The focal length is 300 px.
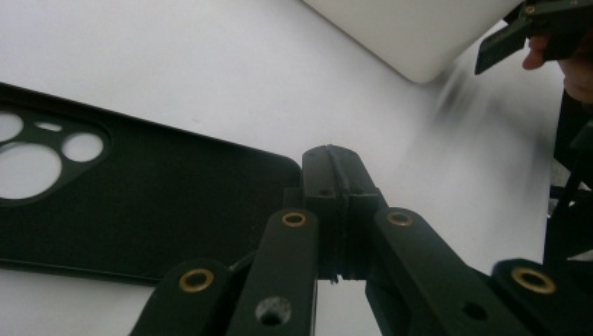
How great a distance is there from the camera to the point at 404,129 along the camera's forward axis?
0.24 m

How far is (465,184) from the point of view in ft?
0.77

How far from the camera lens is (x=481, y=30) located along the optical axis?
21.3 centimetres

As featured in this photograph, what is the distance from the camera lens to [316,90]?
0.738 ft

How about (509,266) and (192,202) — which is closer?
(509,266)

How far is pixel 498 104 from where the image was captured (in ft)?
0.98

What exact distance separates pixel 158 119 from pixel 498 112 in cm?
30.1

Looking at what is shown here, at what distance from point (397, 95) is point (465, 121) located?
69 mm

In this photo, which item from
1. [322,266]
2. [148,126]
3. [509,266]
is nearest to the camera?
[509,266]

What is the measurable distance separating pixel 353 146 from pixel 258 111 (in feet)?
0.23

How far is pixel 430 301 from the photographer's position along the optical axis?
0.05m

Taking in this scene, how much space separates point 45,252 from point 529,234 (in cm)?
30.4

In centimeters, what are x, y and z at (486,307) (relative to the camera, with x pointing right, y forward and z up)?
(2.9, 4.6, -2.1)

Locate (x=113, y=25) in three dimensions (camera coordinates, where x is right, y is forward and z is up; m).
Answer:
(-0.116, 0.192, 0.091)

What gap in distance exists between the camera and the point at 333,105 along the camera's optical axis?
223mm

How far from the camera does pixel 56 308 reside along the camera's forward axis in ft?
0.40

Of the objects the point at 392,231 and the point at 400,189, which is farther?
the point at 400,189
